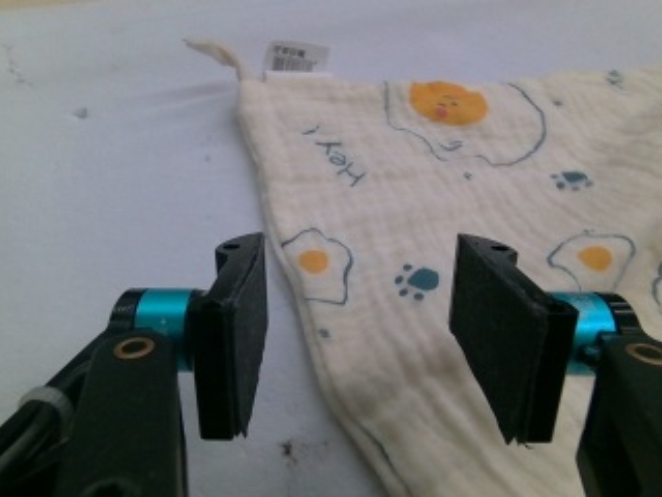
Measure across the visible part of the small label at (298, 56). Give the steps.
Actual span ≈ 3.1 cm
Edge pixels: (265, 56), (327, 56)
Span in the image = 327 − 265 = 62 px
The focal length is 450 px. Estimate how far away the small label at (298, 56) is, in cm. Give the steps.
Distance = focal length × actual span / span in the image = 450 × 3.1 / 62 = 22.5 cm
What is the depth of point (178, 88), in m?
0.20
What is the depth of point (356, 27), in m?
0.25
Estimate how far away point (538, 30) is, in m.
0.27
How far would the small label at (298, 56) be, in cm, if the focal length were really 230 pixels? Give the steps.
Distance = focal length × actual span / span in the image = 230 × 3.1 / 62 = 11.5 cm
